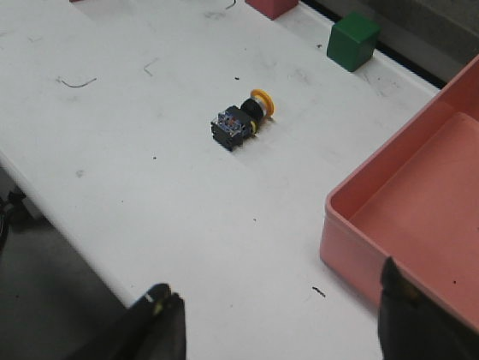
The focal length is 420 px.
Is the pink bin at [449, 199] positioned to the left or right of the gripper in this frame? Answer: Right.
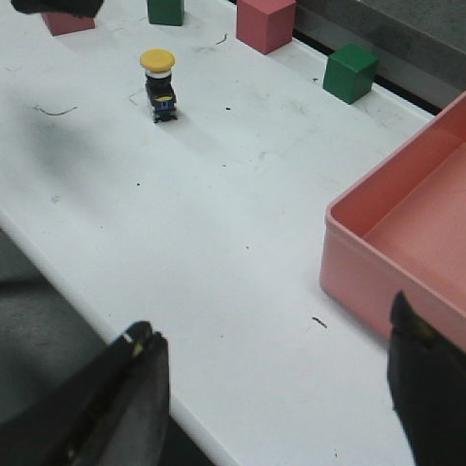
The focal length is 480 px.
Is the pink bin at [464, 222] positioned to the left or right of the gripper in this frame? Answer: Right.
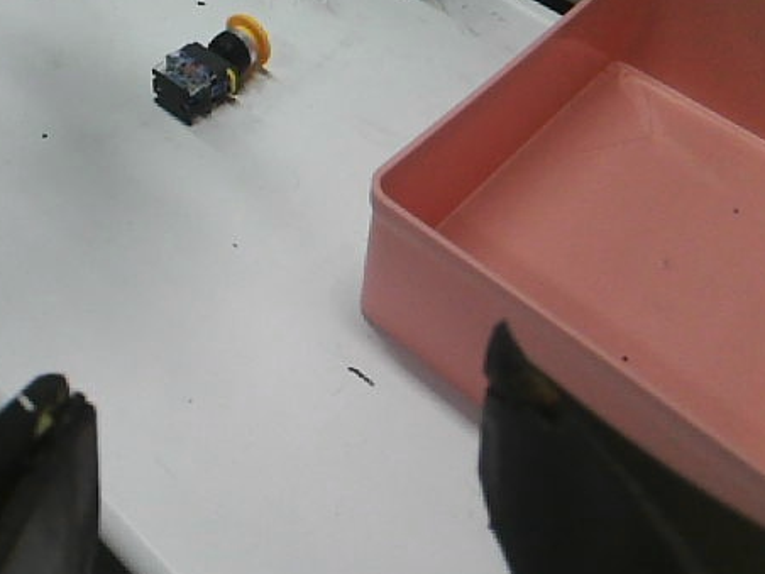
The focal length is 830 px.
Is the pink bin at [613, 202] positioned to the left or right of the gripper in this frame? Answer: Right.
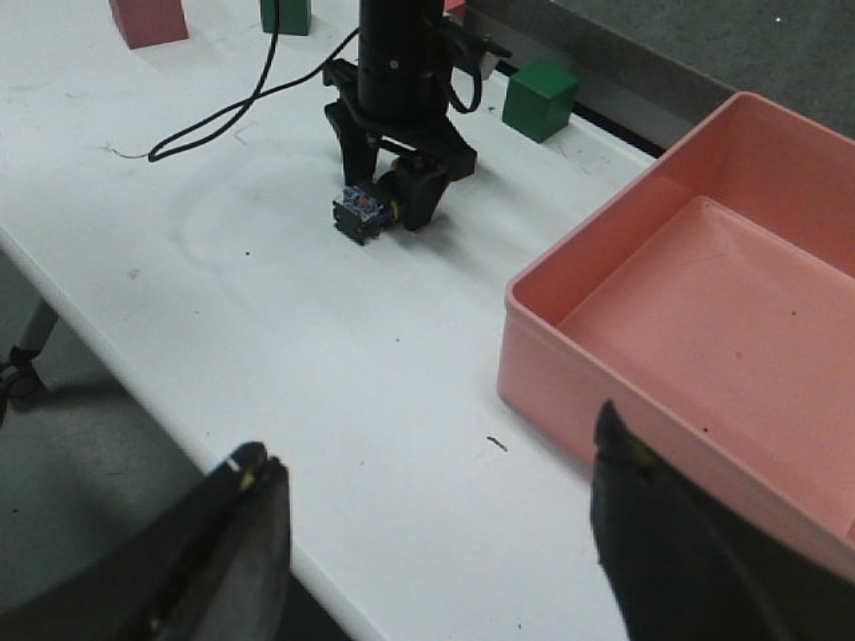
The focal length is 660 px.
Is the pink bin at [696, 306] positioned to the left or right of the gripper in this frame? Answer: Right.
